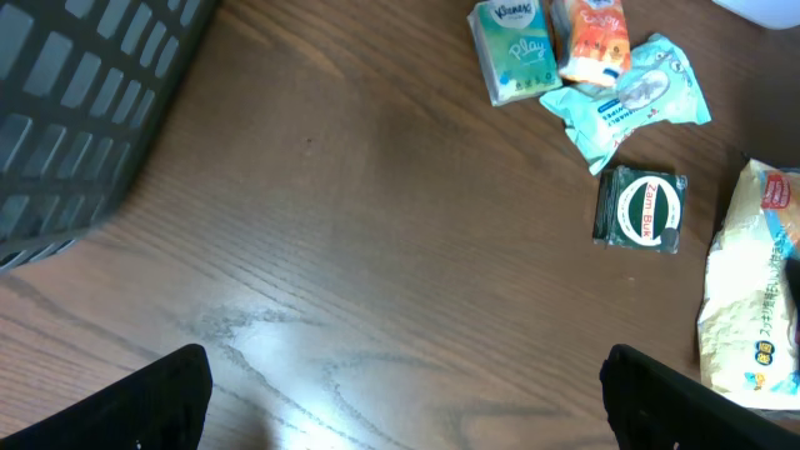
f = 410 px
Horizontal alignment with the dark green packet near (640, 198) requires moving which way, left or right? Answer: I'd say right.
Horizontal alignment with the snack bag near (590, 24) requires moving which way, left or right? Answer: I'd say right.
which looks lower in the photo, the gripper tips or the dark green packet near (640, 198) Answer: In the photo, the gripper tips appear lower than the dark green packet near (640, 198).
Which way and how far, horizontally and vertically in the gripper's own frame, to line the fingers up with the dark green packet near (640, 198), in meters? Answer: You'd move 0.190 meters right and 0.050 meters down.
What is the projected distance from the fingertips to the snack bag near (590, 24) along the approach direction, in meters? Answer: Something like 0.253 meters.
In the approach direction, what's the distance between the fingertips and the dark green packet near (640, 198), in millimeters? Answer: 229 millimeters or so.
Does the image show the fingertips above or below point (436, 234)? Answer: The fingertips appear below point (436, 234) in the image.
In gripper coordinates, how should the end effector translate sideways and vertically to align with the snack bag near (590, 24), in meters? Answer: It's 0.135 meters right and 0.075 meters up in the gripper's frame.
